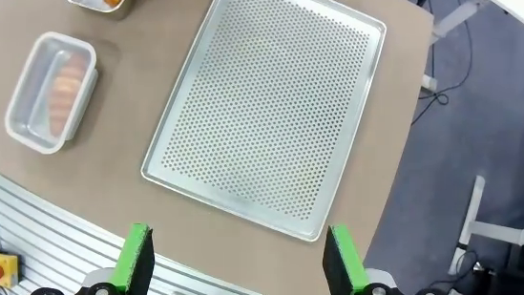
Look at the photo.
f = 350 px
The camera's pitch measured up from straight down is 6°.
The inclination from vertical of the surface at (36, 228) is 90°.
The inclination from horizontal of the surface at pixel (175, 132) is 1°.
